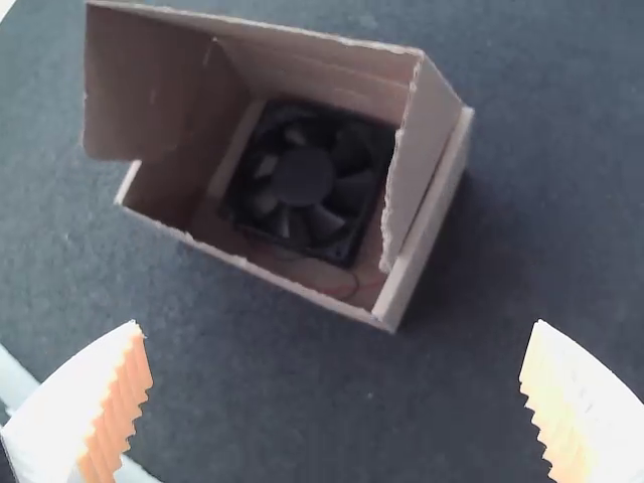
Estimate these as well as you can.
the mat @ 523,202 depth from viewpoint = 0.353 m
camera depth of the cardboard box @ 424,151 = 0.256 m
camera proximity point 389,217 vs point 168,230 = point 389,217
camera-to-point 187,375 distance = 0.369 m
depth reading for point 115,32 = 0.253 m
